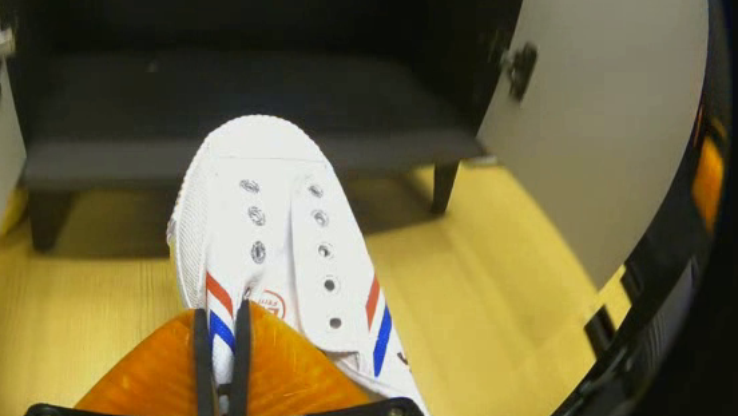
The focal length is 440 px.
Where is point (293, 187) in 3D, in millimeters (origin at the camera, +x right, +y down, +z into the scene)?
(-32, -10, 182)

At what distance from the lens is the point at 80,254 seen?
0.885 ft

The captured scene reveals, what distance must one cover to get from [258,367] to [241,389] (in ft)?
0.04

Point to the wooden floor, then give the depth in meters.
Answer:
[500,320], 0.399 meters

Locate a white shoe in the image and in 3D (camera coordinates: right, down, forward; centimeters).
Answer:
(273, 233), at (-3.7, 1.2, 16.6)

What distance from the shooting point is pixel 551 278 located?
18.90 inches

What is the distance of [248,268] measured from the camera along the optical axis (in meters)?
0.15

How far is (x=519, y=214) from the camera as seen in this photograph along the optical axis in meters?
0.58

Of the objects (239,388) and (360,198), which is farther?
(360,198)

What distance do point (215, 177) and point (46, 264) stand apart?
0.20m

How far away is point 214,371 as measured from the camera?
10.4cm

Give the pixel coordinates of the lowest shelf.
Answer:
(131,105)

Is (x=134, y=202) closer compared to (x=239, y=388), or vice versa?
(x=239, y=388)

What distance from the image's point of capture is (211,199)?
16.0cm

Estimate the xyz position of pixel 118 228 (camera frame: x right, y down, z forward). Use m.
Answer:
(-0.200, 0.027, 0.306)

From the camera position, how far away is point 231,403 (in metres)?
0.09

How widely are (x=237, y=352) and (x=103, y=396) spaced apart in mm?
39

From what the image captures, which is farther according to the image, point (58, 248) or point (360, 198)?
point (360, 198)

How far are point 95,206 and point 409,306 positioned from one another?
0.29 meters

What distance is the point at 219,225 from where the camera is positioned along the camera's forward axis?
155 millimetres
